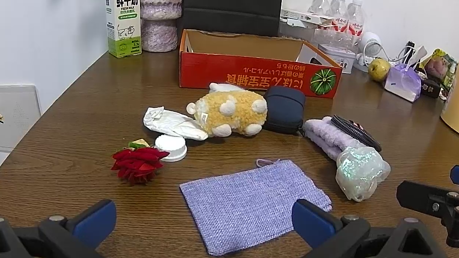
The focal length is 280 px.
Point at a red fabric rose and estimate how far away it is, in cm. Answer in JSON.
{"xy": [136, 164], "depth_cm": 26.5}
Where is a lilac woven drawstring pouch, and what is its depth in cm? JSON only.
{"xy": [239, 211], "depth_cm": 26.5}
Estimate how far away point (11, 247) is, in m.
0.063
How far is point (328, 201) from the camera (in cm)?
26.6
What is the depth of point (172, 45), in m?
0.729
